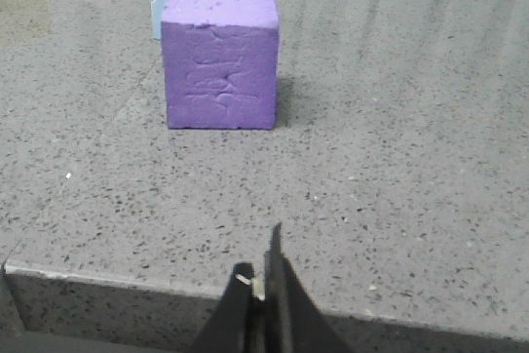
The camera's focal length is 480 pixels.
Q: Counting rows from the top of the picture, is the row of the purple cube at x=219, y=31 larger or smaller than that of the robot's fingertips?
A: Smaller.
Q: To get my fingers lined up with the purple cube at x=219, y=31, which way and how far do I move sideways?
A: 2.1 cm to the left.
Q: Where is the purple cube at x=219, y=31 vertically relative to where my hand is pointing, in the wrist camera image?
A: 5.0 cm up.
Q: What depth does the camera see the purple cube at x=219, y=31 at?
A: 23.4 cm.
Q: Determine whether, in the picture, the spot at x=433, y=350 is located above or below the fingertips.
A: Below.
